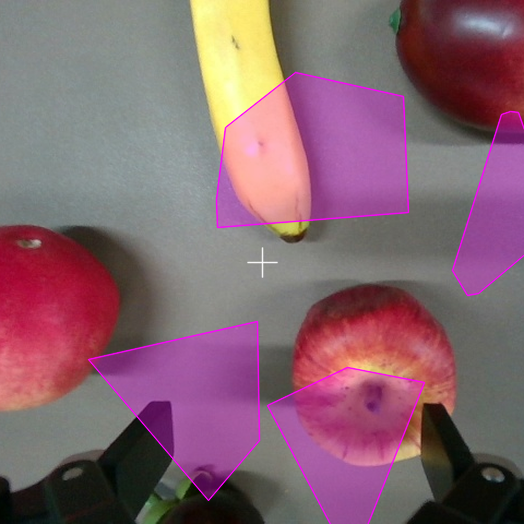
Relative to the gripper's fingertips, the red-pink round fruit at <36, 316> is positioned 10.1 centimeters to the left, 4.3 centimeters up and 0.2 centimeters forward.
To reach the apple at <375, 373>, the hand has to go right.
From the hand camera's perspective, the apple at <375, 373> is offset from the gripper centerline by 2.3 centimeters up.
